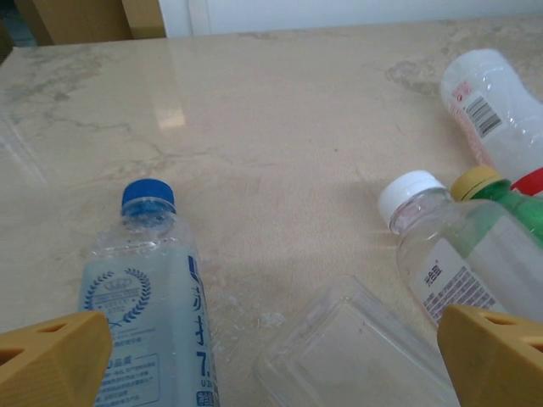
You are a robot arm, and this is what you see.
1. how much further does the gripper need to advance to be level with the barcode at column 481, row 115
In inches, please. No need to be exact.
8 inches more.
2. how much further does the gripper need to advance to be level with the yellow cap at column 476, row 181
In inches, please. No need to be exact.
5 inches more.
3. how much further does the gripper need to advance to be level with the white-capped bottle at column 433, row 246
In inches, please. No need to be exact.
3 inches more.
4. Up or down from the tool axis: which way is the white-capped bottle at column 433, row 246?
Shift down.
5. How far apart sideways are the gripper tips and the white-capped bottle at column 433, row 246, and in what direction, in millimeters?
Should be 84 millimeters to the right.
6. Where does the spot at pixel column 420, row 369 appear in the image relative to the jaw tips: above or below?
In the image, the spot at pixel column 420, row 369 is below the jaw tips.
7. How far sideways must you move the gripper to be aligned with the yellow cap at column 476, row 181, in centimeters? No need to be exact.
Best guess: 13 centimeters to the right.
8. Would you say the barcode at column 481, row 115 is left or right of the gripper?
The answer is right.
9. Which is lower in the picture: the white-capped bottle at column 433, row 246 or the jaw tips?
The jaw tips are lower in the picture.
